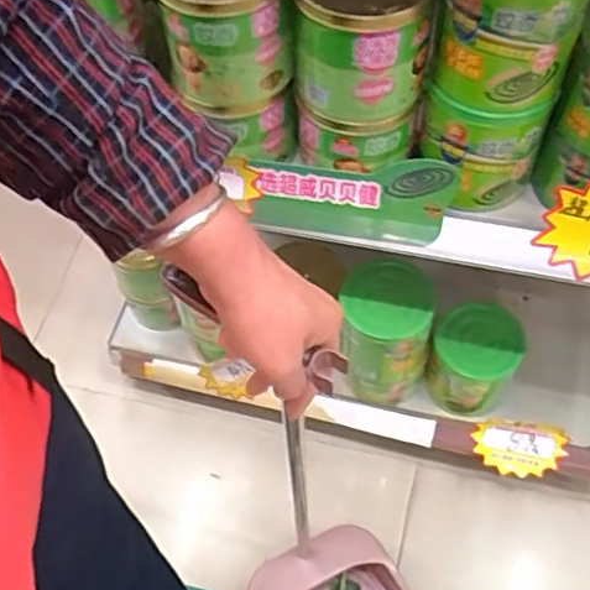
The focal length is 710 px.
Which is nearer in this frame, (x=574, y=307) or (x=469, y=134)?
(x=469, y=134)

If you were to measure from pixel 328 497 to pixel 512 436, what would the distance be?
350mm

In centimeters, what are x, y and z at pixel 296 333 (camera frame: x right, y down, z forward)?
(0.1, 2.4, 44.4)

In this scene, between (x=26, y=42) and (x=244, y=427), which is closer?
(x=26, y=42)

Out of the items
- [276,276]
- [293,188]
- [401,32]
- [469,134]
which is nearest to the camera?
[276,276]

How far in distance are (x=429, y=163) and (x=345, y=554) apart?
1.998 ft

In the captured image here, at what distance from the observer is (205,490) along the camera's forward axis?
1243 mm

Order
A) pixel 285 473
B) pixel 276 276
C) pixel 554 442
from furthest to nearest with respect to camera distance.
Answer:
pixel 285 473
pixel 554 442
pixel 276 276

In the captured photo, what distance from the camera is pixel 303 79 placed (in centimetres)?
76.6

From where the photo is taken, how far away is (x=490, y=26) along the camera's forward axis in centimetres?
65.6

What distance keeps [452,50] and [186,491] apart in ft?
2.85

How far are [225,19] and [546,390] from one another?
2.593ft

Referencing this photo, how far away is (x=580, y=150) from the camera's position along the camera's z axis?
2.449 ft

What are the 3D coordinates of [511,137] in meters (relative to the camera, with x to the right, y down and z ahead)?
(0.219, -0.157, 0.745)

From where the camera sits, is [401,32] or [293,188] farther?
[293,188]

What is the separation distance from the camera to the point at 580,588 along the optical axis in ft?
3.67

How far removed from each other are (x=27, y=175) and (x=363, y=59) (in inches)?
15.93

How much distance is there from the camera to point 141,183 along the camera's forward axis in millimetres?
389

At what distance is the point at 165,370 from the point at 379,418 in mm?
378

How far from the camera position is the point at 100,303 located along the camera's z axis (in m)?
1.43

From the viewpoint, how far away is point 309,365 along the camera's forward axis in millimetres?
471

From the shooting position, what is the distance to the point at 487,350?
3.458 feet

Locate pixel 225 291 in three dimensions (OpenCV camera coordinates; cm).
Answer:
(-4.2, -0.2, 42.9)
